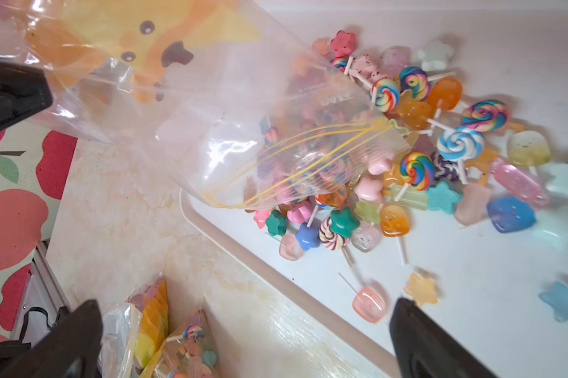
(1) How far left or right should I steer the arm to line up with the tray at pixel x=555, y=50?
Options: 202 mm to the left | 202 mm to the right
Solution: 202 mm to the right
(2) how far is the tray at pixel x=555, y=50 in front of gripper along the direction its pointing
Options: 81 mm | 243 mm | 140 mm | 420 mm
Solution: 140 mm
(3) Do I correct left or right to get aligned with the candies at pixel x=418, y=172?
Options: right | left
Solution: right
